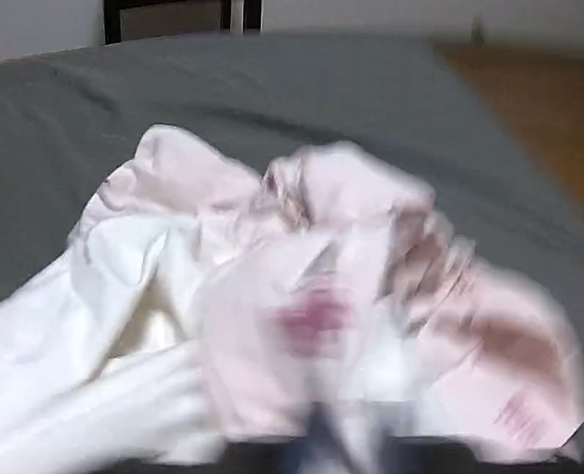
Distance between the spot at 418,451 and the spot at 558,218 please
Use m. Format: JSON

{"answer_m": 0.40}

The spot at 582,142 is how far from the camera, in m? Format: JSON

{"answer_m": 1.62}

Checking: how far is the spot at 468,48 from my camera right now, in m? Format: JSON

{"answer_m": 2.09}

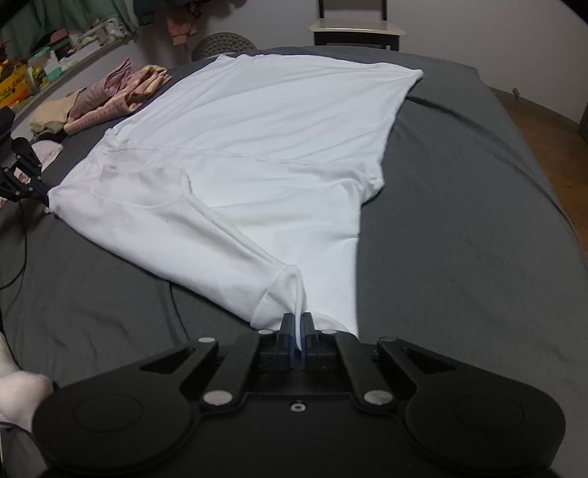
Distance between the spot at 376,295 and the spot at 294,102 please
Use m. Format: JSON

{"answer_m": 0.27}

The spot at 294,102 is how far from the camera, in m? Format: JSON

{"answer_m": 0.32}

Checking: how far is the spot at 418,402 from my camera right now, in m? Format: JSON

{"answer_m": 0.05}

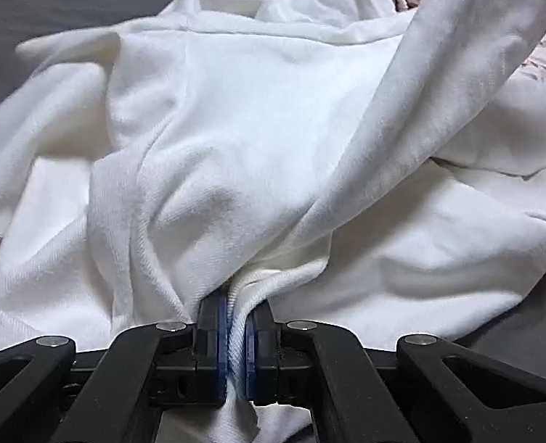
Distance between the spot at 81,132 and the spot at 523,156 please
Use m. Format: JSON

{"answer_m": 0.19}

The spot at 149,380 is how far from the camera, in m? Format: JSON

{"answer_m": 0.09}

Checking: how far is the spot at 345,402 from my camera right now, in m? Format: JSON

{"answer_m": 0.08}

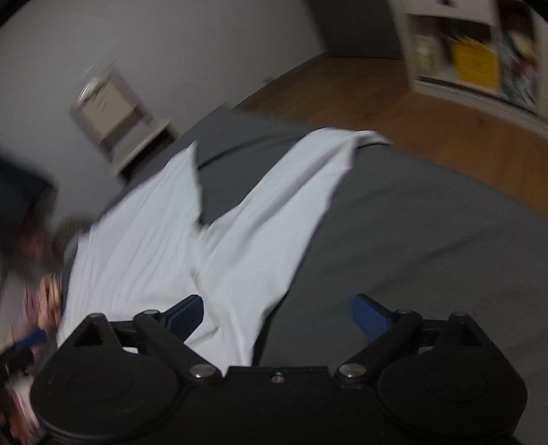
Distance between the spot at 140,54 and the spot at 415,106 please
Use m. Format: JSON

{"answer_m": 1.78}

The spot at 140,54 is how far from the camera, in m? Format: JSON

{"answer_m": 1.19}

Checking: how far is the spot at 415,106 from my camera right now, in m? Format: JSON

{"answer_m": 1.15}

